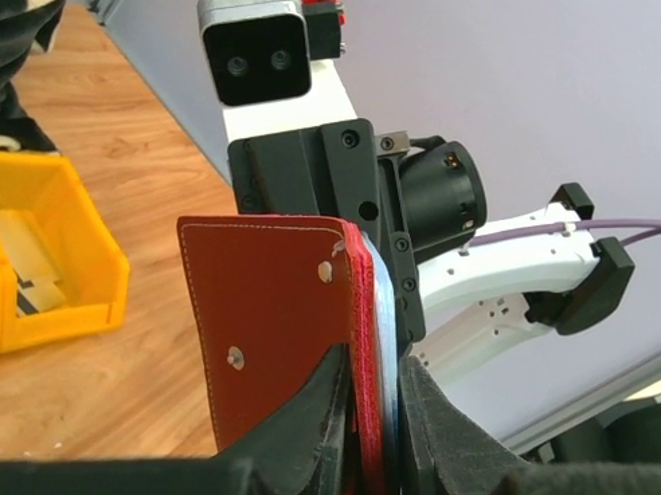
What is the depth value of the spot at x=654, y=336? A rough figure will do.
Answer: It's roughly 81 centimetres from the lens.
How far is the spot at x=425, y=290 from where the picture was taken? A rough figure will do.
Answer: 40 centimetres or so.
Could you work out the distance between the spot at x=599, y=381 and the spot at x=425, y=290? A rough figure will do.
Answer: approx 61 centimetres
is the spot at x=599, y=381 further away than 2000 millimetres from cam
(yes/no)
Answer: No.
